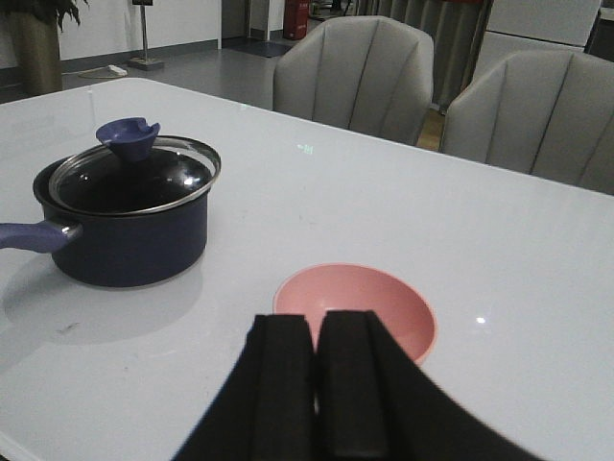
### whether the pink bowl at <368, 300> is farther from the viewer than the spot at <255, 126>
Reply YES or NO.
NO

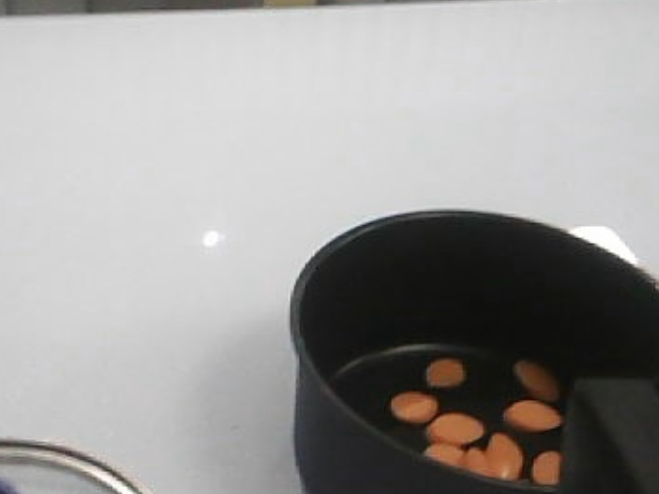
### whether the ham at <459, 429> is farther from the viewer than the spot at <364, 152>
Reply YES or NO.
NO

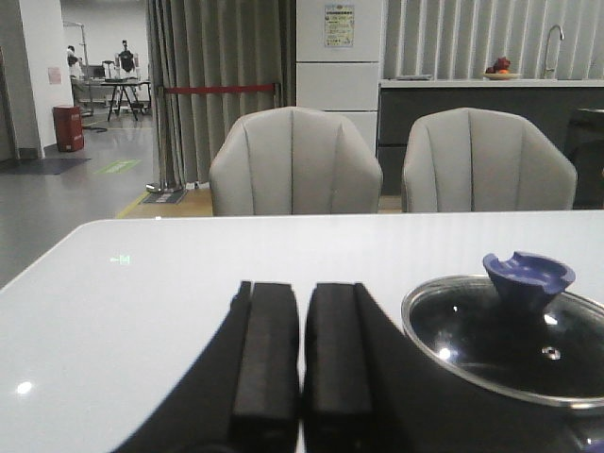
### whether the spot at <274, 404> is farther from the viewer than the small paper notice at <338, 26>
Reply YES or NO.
NO

